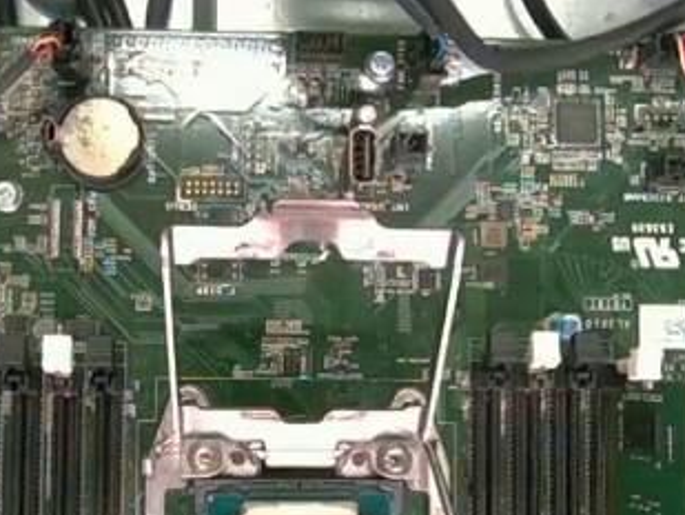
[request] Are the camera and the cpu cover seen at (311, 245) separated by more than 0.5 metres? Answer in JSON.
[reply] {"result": false}
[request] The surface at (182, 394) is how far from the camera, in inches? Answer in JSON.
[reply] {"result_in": 8.5}
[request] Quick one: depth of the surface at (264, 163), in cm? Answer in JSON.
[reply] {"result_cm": 22.7}
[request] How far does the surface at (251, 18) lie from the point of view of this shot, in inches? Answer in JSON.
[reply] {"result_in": 9.7}
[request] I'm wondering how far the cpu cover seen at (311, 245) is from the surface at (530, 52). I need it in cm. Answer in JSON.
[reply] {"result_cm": 7.3}
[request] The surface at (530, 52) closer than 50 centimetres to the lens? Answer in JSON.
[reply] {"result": true}
